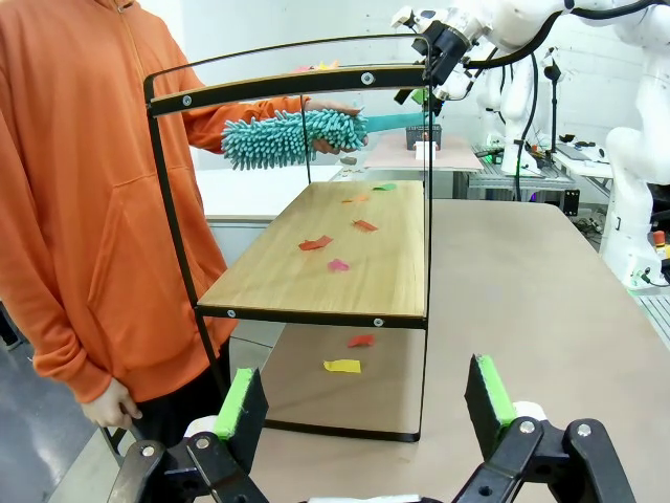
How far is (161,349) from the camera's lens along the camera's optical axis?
0.485 meters

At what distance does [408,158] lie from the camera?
200.1cm

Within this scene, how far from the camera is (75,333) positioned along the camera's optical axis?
0.407 m

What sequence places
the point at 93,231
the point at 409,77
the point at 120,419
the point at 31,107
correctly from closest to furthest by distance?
1. the point at 409,77
2. the point at 31,107
3. the point at 93,231
4. the point at 120,419

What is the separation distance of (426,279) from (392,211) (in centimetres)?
17.8

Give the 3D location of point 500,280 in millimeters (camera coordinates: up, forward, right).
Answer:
(-40, 625, 291)

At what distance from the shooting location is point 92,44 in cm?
35.6

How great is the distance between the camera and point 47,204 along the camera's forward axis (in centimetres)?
35.0

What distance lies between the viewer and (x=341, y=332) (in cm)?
53.7

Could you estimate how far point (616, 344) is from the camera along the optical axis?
43.5 centimetres

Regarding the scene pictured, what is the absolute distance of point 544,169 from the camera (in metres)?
1.857

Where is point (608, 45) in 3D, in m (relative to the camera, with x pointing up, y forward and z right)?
(2.015, 2.504, 2.596)

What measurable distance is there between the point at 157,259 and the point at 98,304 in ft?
0.330

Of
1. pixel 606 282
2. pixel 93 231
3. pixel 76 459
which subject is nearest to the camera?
pixel 93 231

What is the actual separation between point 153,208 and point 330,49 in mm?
3301

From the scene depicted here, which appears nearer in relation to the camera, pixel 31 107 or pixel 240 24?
pixel 31 107

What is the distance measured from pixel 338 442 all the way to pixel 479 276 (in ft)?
1.347

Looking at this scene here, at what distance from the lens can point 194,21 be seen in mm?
1660

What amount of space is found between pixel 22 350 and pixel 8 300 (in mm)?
2220

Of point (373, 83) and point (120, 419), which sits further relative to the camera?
point (120, 419)

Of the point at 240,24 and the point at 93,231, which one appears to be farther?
the point at 240,24

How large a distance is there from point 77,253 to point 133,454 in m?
0.395

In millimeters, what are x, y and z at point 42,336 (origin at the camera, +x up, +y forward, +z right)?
(-97, 356, -358)
